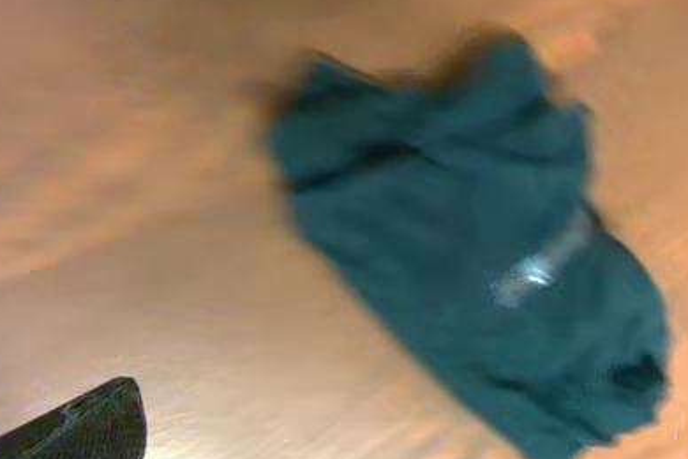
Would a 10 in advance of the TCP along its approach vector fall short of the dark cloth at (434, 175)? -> No.
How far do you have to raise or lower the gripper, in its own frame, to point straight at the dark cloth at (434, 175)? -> 1.2 in down.
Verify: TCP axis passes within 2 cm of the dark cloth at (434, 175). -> No.
